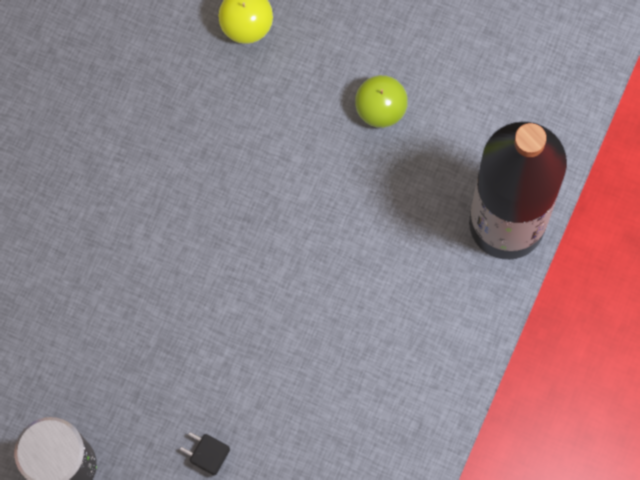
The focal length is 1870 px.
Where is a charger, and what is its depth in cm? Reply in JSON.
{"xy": [208, 453], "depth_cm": 208.0}
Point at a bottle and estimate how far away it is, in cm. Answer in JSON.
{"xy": [516, 189], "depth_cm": 191.0}
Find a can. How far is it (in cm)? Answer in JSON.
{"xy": [54, 452], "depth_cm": 198.8}
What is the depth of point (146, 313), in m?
2.139
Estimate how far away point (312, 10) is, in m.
2.232
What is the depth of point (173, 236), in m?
2.162
